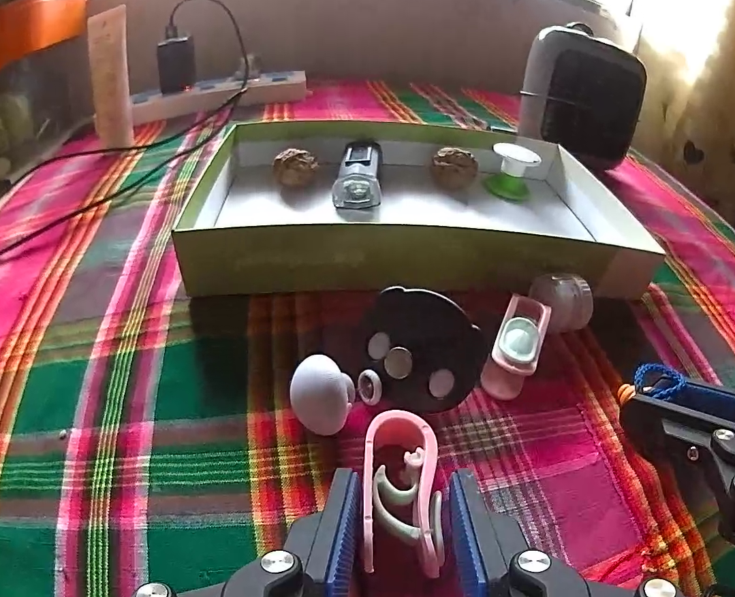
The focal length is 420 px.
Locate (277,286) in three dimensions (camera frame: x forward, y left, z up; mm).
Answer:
(182, 39, 6)

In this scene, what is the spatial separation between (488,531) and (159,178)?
0.311 m

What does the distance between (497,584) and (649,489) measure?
0.103m

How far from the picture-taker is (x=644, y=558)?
0.327 feet

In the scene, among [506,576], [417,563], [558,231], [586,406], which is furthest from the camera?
[558,231]

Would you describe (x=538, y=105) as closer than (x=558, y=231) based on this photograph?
No

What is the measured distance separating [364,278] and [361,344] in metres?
0.041

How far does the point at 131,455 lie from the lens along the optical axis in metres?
0.124

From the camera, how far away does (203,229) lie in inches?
6.25

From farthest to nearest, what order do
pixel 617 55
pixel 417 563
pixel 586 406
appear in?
1. pixel 617 55
2. pixel 586 406
3. pixel 417 563

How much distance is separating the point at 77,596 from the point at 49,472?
0.050 metres

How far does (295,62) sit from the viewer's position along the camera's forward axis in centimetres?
54.9

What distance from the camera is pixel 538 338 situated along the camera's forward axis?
5.77 inches

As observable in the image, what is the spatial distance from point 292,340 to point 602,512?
0.135 m

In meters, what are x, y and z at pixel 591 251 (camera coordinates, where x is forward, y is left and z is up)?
(0.178, -0.104, 0.026)

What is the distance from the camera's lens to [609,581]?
0.095 metres

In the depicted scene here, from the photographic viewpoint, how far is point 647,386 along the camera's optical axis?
0.141 metres

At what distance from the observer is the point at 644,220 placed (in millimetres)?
294

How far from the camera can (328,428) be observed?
0.413 feet

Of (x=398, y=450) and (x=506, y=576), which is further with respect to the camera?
(x=398, y=450)

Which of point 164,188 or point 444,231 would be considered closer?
point 444,231

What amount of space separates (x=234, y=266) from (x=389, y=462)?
104 mm

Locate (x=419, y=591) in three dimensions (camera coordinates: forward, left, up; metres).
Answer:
(0.097, -0.014, -0.082)
